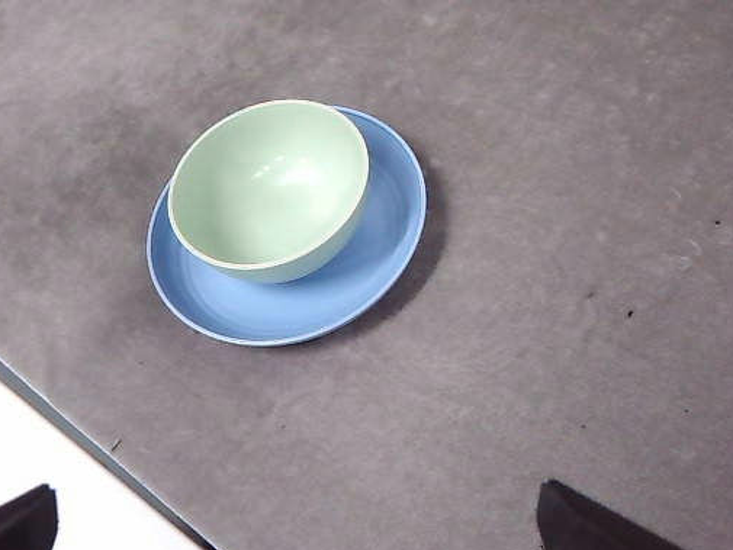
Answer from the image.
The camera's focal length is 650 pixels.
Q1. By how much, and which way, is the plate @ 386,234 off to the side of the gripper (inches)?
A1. right 2.4

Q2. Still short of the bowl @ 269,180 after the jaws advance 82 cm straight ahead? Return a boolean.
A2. false

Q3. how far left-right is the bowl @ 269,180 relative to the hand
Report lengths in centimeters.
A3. left 2.1

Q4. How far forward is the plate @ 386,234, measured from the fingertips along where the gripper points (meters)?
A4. 0.338

